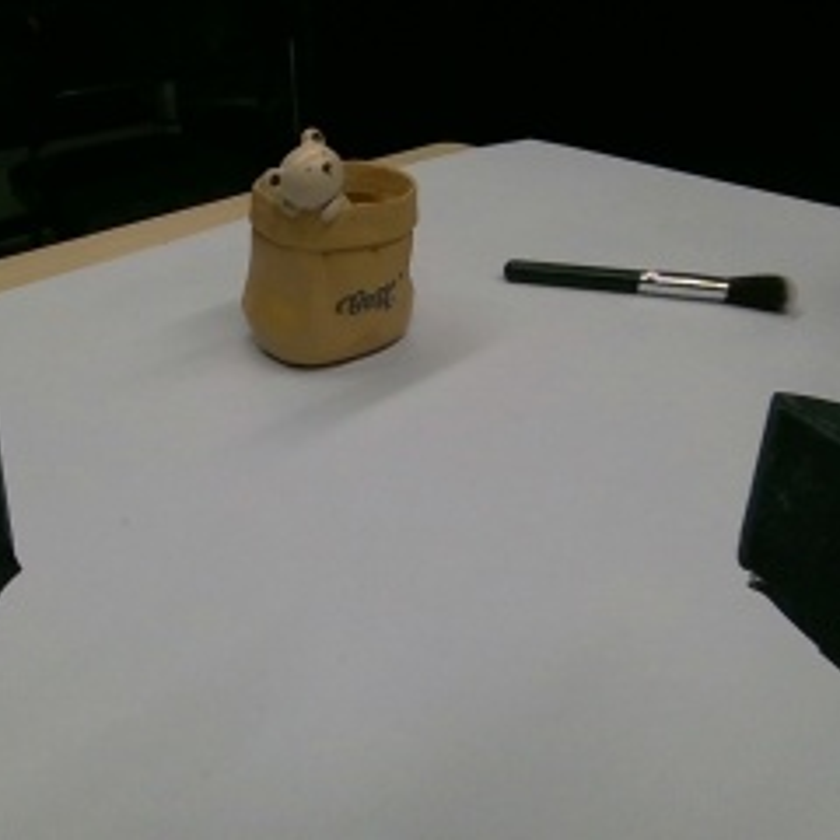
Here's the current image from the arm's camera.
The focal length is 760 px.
[request] need width of the pot seen at <330, 264>
Tell me briefly.
[reply] 7.5 centimeters wide.
[request] distance camera the pot seen at <330, 264>
Tell me briefly.
[reply] It's 33.8 centimeters away.
